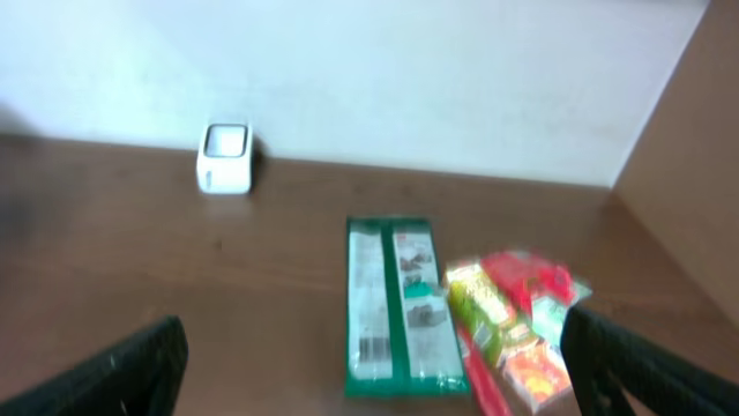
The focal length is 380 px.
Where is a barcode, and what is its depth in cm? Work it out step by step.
Position in the image: (373, 346)
Opposite edges: (359, 349), (389, 349)
Span in pixels = 389 - 359 = 30 px
Actual span: about 3.5 cm
Distance from the camera = focal length * actual span / span in pixels = 380 * 3.5 / 30 = 44.3 cm
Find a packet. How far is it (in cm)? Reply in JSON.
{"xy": [404, 359], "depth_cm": 42.7}
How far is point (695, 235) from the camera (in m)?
0.61
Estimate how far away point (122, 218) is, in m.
0.60
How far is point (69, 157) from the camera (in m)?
0.72
